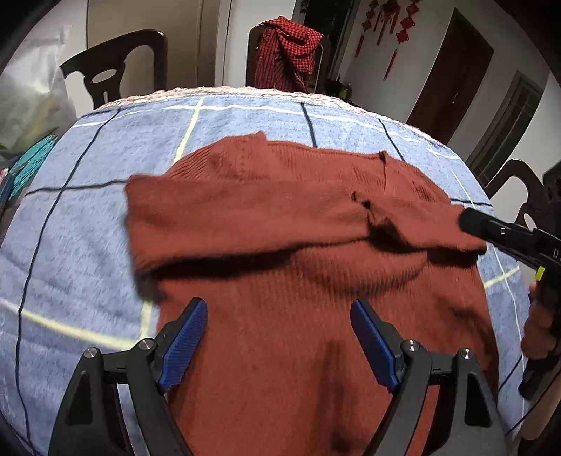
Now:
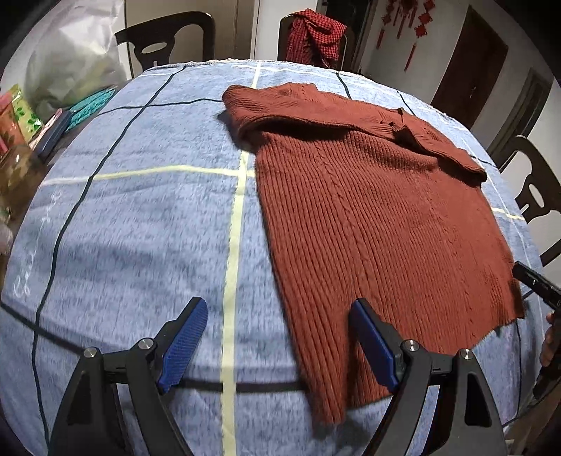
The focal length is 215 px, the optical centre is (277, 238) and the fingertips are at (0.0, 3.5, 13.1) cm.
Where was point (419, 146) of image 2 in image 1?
[404, 242]
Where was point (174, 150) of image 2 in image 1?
[76, 294]
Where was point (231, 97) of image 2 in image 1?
[130, 199]
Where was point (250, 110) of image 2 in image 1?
[150, 227]
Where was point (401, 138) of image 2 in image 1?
[379, 232]
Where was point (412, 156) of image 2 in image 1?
[391, 269]
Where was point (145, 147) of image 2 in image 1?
[54, 277]
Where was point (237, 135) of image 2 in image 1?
[136, 273]
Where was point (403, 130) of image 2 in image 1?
[382, 225]
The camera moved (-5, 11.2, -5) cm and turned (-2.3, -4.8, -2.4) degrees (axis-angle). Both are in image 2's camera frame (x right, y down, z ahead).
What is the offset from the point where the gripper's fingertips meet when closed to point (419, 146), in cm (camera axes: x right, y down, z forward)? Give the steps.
Same point in image 1: (404, 242)
Lens distortion: too large to triangulate
Depth ≈ 19.7 cm
Right of the camera ≈ 17.1 cm
Down from the camera ≈ -11.0 cm
From the fingertips = (right, down, depth) - fingertips = (17.1, -11.0, 19.7) - (0.0, 3.5, 13.1) = (17.1, -14.5, 6.6) cm
Would closing now pinch that exact spot? no
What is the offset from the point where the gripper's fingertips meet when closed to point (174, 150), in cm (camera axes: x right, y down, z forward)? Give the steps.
Same point in image 1: (76, 294)
Lens distortion: too large to triangulate
Depth ≈ 17.1 cm
Right of the camera ≈ -9.5 cm
Down from the camera ≈ -8.2 cm
From the fingertips = (right, down, depth) - fingertips = (-9.5, -8.2, 17.1) - (0.0, 3.5, 13.1) = (-9.5, -11.7, 4.0) cm
Would closing now pinch that exact spot? no
